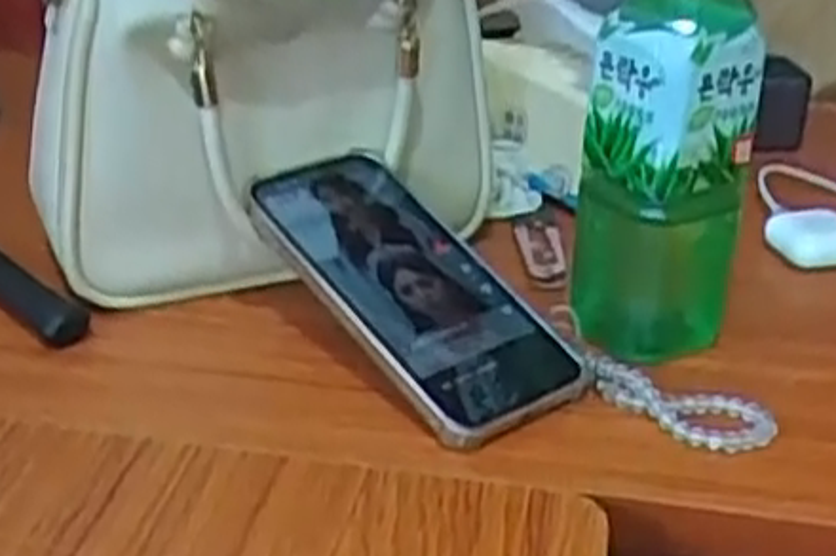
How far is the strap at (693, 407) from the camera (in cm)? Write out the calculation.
Endpoints: (593, 377), (778, 434)
Real size: about 8.1 cm
Size in the image = sqrt((778 - 593)^2 + (434 - 377)^2) = 194 px
Focal length: about 1210 px
Depth = focal length * real size / size in the image = 1210 * 8.1 / 194 = 50.5 cm
